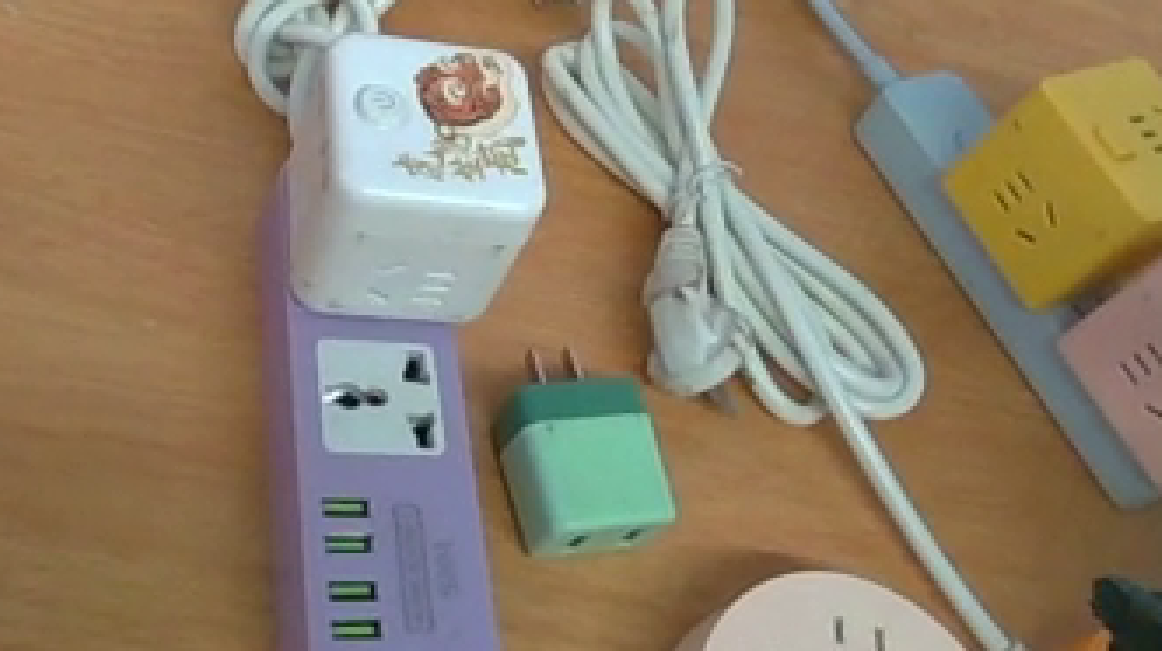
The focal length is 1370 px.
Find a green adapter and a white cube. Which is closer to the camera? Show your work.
Green adapter: pixel (579, 470), depth ≈ 38.2 cm
White cube: pixel (418, 173), depth ≈ 34.2 cm
Comparison: 34.2 < 38.2
Closer to the camera: white cube
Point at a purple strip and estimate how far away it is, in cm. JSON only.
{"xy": [379, 509], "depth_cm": 35.2}
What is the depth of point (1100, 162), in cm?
43.6
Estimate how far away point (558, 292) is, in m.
0.449
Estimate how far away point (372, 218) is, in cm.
34.2
